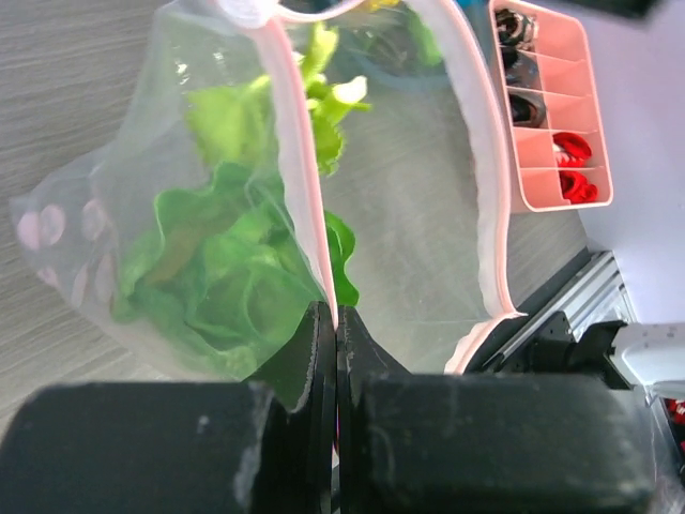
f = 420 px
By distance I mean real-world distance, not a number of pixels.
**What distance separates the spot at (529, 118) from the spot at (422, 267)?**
0.268 m

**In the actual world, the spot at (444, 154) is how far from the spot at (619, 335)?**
0.331 m

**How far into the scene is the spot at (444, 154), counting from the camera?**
0.606 m

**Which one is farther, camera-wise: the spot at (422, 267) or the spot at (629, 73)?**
the spot at (629, 73)

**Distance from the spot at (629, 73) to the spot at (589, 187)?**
0.196 m

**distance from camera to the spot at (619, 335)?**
0.532 m

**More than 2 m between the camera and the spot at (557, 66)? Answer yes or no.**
no

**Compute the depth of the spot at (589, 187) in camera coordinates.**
0.663 m

